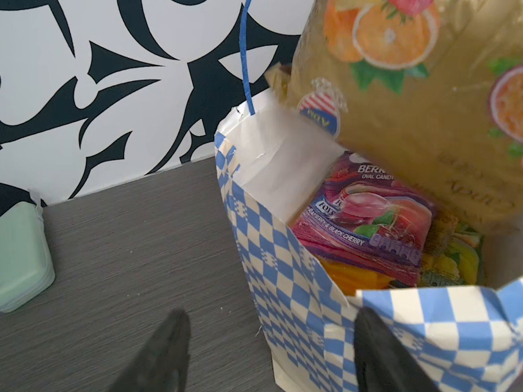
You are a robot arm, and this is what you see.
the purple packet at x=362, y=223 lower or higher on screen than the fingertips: Higher.
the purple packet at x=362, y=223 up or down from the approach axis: Down.
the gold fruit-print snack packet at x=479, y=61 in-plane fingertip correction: Right 9.8 centimetres and up 6.2 centimetres.
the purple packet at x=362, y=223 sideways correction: Right 9.5 centimetres.
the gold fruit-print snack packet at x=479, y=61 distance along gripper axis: 7.8 centimetres.
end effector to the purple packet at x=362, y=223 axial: 17.3 centimetres.
